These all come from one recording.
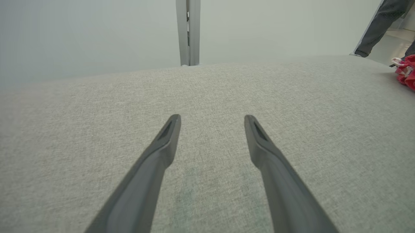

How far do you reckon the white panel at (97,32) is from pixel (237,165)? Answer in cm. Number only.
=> 56.6
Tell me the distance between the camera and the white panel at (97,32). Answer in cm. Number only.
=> 46.6
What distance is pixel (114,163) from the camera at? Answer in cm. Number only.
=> 13.9
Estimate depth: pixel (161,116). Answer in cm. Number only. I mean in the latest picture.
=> 18.8
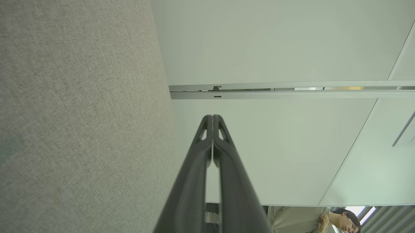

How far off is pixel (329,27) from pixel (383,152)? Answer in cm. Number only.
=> 81.6
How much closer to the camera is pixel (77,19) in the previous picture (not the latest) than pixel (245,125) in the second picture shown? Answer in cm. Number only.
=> 40.9
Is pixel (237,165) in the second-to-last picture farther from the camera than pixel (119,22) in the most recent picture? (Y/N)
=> N
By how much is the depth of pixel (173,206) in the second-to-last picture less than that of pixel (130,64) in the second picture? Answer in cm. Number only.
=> 13.4
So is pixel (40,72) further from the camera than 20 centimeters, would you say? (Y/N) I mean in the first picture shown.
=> Y
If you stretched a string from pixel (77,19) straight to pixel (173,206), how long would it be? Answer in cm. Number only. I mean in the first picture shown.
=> 57.6
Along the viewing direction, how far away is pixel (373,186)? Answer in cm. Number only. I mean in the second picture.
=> 97.1
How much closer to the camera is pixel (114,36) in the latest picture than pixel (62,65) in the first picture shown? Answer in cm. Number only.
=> 26.9
